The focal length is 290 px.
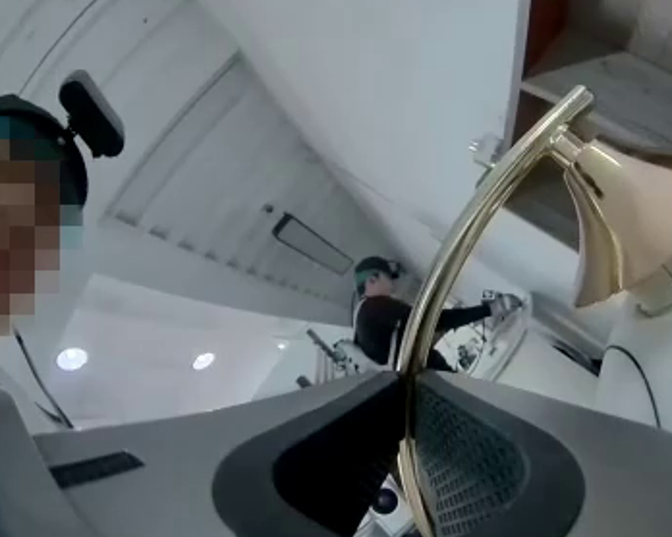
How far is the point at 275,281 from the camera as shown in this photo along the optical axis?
268.1 cm

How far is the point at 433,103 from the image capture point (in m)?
0.584

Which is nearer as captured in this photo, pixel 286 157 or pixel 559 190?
pixel 559 190

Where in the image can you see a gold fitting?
(642, 225)

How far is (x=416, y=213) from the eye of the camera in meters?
1.458

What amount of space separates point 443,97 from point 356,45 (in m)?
0.272

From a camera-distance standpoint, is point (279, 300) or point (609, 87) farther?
point (279, 300)

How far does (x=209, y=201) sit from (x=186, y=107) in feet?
1.983

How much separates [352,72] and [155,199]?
1.399 metres

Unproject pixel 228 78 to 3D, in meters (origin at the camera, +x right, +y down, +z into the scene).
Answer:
(-0.644, -1.000, 1.431)

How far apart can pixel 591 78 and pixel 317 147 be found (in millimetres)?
1874

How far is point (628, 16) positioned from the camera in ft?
0.431

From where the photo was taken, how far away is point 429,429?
0.323 ft

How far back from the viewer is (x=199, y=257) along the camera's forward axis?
2.008 metres

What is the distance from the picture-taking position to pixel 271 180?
203.8 centimetres

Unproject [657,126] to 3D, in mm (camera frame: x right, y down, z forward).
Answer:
(294, -128, 144)

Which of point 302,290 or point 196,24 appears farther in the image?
point 302,290

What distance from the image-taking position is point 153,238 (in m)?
1.692
